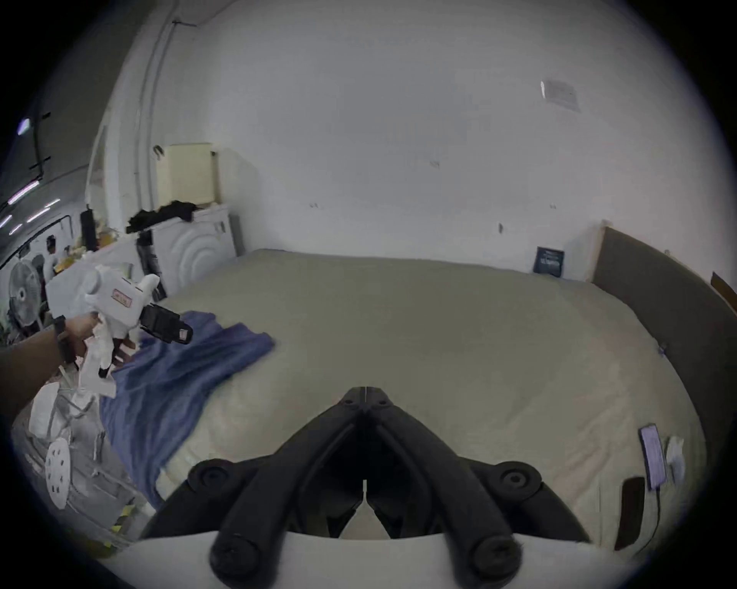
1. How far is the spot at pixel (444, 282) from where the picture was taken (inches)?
30.1
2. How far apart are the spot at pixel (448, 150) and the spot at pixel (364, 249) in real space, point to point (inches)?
25.7
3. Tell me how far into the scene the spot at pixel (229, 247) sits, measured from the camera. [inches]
47.9
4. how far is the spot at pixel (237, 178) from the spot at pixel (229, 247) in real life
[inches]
19.0
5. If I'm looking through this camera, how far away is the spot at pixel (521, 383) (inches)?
13.2
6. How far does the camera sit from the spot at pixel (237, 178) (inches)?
45.8
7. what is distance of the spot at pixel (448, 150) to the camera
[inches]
31.6
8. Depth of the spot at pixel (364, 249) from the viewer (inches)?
44.8
